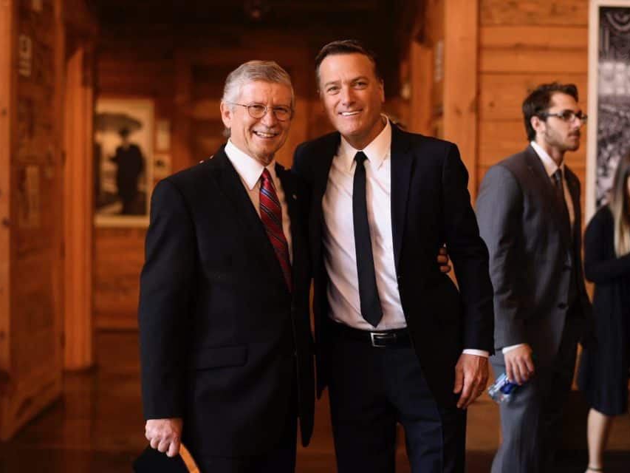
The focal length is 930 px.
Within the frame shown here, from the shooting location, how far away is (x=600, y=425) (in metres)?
4.18

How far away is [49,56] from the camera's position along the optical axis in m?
5.76

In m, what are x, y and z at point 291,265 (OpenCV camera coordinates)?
(-0.06, 0.08, 2.45)

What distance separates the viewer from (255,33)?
29.1 feet

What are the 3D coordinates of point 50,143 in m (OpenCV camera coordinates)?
(-1.64, -0.58, 5.78)

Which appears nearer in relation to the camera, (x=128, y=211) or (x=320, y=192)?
(x=320, y=192)

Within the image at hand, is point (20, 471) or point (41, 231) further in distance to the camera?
point (41, 231)

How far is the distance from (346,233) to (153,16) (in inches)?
266

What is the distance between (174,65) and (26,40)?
3.69 metres

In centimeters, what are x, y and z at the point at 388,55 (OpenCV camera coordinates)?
(69, -170, 881)

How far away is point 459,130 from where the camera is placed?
188 inches

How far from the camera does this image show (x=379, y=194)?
2.59 meters

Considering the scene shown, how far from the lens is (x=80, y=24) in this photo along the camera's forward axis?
663cm

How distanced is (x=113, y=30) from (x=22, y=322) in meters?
4.41

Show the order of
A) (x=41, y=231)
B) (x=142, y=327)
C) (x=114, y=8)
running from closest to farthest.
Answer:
(x=142, y=327) → (x=41, y=231) → (x=114, y=8)

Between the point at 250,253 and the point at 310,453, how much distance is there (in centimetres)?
278

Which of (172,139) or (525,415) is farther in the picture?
(172,139)

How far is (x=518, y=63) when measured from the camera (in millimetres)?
4815

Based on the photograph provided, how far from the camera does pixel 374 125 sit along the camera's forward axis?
261cm

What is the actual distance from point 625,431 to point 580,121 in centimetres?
221

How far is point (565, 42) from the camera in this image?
4.84 m

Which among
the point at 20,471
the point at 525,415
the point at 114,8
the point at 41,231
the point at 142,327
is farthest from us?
the point at 114,8

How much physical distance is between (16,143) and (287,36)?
424 centimetres
